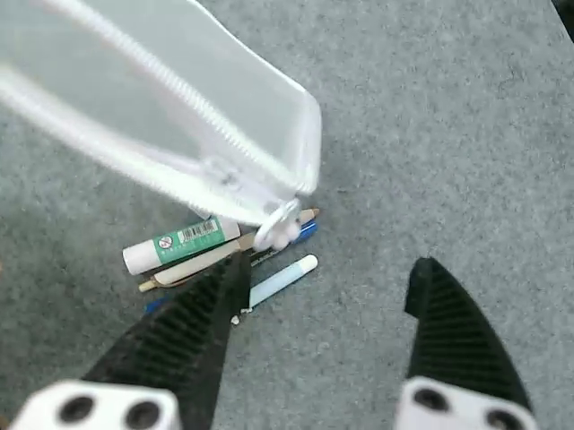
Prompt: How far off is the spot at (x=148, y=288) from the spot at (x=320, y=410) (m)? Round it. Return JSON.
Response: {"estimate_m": 0.16}

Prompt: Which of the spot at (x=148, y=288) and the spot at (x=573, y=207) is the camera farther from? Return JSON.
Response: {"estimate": "spot at (x=573, y=207)"}

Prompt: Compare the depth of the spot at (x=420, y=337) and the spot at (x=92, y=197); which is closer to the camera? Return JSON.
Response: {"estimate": "spot at (x=420, y=337)"}

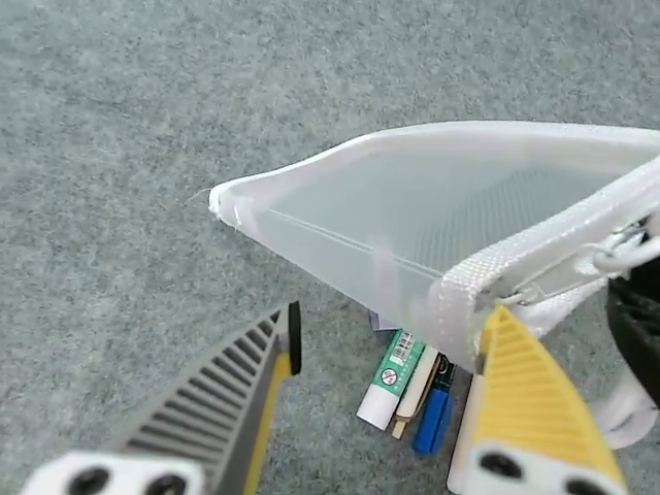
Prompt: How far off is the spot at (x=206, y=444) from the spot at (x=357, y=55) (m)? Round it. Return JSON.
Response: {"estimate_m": 0.31}

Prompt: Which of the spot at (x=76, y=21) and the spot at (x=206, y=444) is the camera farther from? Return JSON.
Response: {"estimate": "spot at (x=76, y=21)"}

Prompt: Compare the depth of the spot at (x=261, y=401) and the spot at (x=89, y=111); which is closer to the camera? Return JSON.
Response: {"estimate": "spot at (x=261, y=401)"}

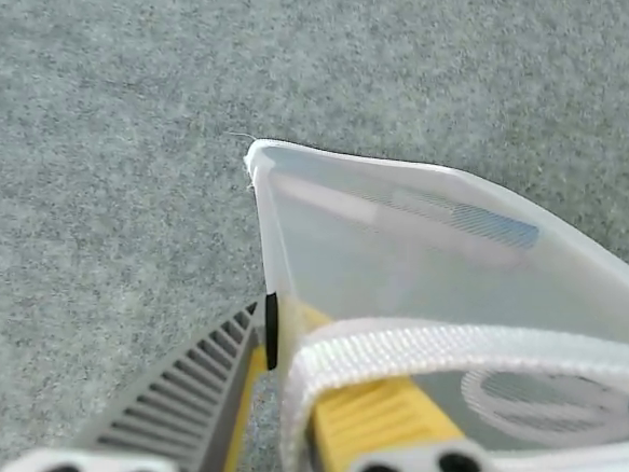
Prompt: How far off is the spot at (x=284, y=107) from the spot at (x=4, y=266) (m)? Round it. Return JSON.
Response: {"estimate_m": 0.19}

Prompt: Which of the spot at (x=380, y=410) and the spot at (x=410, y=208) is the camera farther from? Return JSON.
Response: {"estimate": "spot at (x=410, y=208)"}

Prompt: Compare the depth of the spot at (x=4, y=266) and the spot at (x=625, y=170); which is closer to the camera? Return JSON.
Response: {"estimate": "spot at (x=4, y=266)"}

